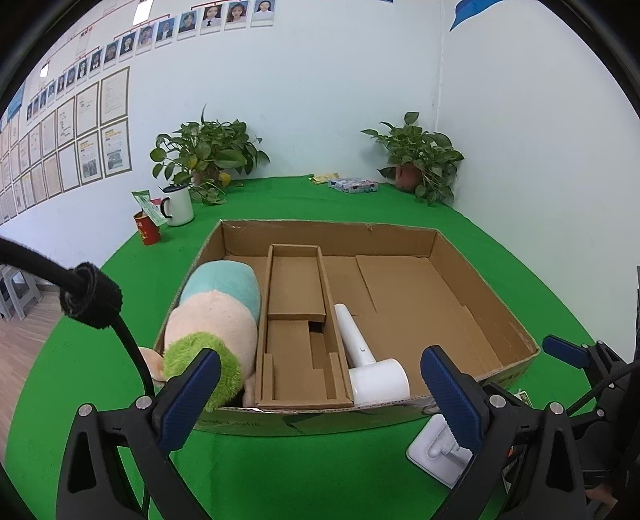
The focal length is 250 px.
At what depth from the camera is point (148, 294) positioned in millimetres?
382

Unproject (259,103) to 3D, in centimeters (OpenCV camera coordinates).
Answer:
(-28.6, -81.9, 91.9)

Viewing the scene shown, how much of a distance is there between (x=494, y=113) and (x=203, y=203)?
1171mm

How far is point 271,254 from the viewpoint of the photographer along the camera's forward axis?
37.0cm

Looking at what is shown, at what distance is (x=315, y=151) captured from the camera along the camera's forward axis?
43.31 inches

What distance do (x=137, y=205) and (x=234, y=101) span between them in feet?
2.640

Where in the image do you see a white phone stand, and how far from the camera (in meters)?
(436,452), 0.182 meters

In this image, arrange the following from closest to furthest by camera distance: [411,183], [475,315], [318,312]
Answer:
[318,312] < [475,315] < [411,183]

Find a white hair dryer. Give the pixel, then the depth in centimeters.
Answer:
[368,360], 25.2 centimeters

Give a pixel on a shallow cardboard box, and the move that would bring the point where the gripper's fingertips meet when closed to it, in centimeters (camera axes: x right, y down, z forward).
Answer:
(328, 234), offset (1.7, -12.1, 35.6)

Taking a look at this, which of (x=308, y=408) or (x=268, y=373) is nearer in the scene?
(x=308, y=408)

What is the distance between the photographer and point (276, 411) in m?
0.172

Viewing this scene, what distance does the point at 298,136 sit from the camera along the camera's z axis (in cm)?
104.5

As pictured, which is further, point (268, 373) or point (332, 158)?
point (332, 158)

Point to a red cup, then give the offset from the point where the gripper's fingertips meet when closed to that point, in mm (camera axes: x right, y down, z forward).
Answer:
(147, 230), offset (-443, -156, 378)

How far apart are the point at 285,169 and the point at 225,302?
108.4cm

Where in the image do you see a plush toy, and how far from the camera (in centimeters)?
(216,320), 19.3 centimeters

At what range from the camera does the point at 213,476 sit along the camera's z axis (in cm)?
16.7

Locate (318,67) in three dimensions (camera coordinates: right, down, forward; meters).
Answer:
(-0.008, -0.986, 0.834)

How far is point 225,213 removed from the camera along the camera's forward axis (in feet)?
2.371

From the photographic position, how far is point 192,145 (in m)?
0.815

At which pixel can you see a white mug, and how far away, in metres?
[178, 206], 0.603 metres

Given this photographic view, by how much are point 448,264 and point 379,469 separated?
0.399 metres
